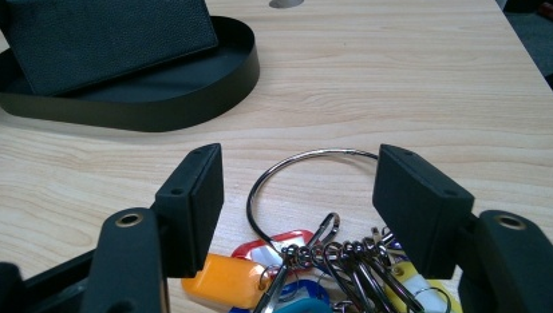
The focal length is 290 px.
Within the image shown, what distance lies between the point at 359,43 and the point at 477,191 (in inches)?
7.59

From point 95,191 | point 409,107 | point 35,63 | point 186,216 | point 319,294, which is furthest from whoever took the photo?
point 35,63

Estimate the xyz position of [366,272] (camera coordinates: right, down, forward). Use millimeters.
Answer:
(36, 47, 119)

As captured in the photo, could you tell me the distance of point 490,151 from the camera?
0.181 m

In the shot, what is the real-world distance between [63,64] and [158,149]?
0.155 meters

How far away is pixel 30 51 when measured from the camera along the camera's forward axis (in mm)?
271

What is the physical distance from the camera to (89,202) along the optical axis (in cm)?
19.1

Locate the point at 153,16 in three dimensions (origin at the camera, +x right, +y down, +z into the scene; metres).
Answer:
(-0.121, -0.137, 0.282)

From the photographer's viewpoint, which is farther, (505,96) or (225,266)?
(505,96)

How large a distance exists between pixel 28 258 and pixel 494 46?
38.9cm

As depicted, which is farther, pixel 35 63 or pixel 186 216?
pixel 35 63

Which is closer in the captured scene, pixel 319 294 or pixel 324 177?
pixel 319 294

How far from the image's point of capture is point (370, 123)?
0.693 ft

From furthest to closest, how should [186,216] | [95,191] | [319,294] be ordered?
[95,191]
[319,294]
[186,216]

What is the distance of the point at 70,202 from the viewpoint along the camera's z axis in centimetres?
19.3

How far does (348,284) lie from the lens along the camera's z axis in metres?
0.121

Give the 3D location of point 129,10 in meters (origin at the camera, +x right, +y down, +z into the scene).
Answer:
(-0.142, -0.142, 0.277)

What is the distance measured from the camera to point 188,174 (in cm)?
8.2

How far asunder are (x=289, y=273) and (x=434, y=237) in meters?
0.075

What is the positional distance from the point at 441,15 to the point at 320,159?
0.254m

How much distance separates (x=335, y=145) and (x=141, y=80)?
0.214 metres

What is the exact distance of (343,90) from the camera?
24.4cm

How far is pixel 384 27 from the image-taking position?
314 mm
